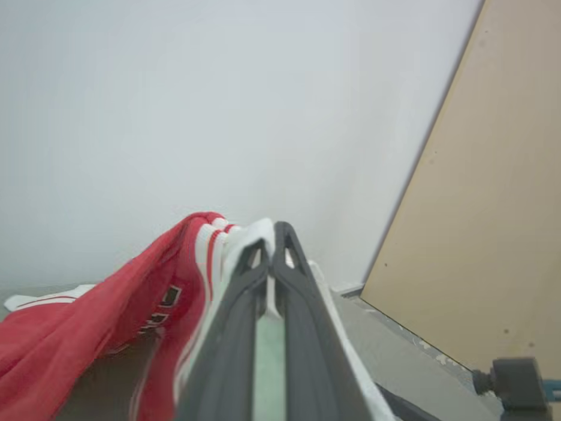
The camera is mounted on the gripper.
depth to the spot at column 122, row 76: 47.5 cm
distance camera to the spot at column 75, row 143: 45.9 cm
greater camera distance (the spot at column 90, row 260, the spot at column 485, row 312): The spot at column 485, row 312
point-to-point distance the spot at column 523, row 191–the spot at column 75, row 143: 140.2 cm
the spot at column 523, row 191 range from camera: 109.8 cm
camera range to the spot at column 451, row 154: 123.7 cm
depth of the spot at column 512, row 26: 106.6 cm
